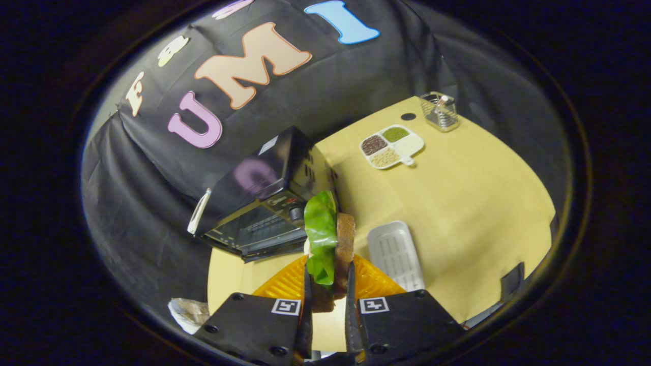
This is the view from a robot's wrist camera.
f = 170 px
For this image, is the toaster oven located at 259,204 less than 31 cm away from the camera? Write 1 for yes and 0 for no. 1
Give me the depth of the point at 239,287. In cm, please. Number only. 36.8
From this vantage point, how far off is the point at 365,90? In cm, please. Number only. 50.4
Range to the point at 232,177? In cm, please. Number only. 35.7
